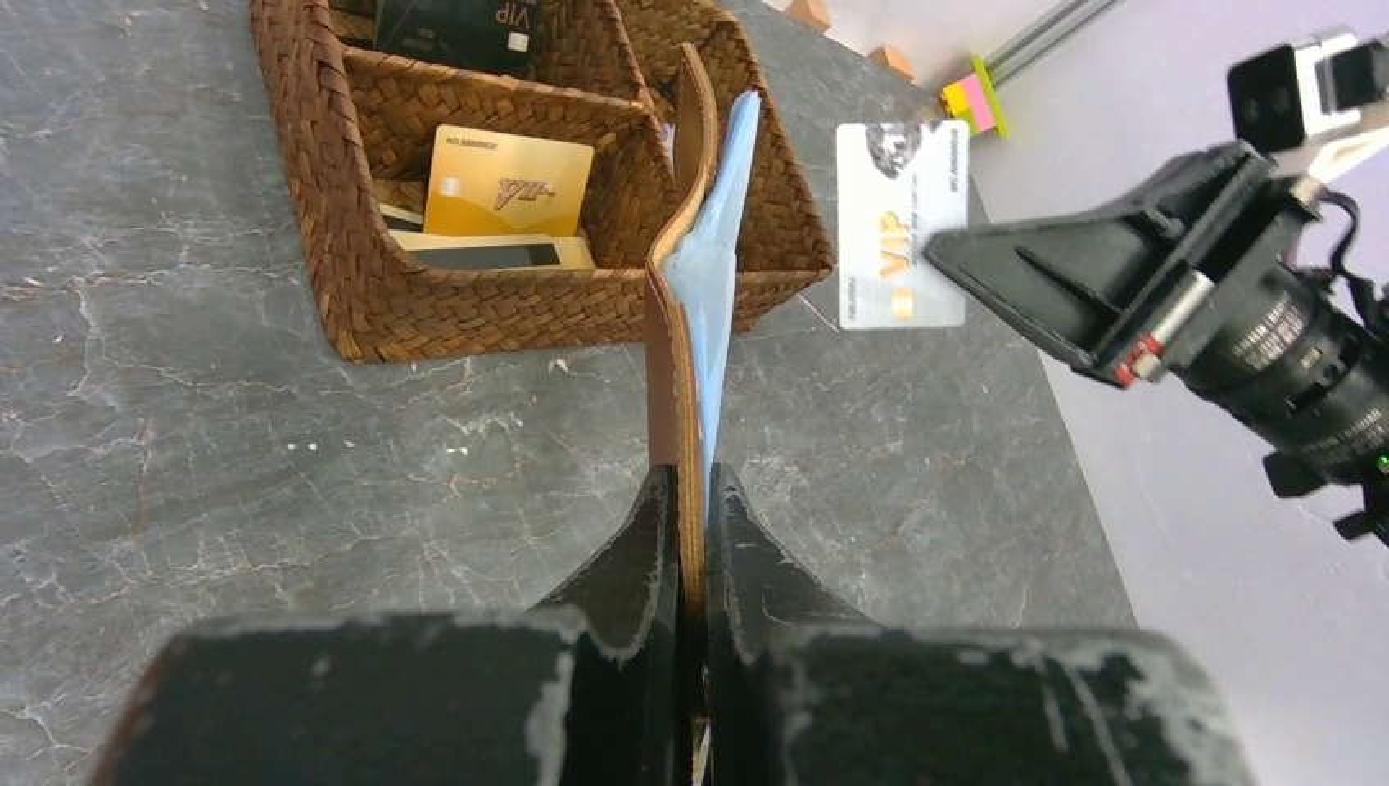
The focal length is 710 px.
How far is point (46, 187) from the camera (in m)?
0.250
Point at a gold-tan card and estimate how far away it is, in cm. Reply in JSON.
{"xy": [508, 180], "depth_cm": 34.4}
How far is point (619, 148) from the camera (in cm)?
37.3
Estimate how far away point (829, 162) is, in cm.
61.2
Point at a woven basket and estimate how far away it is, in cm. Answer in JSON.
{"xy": [436, 310], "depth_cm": 27.1}
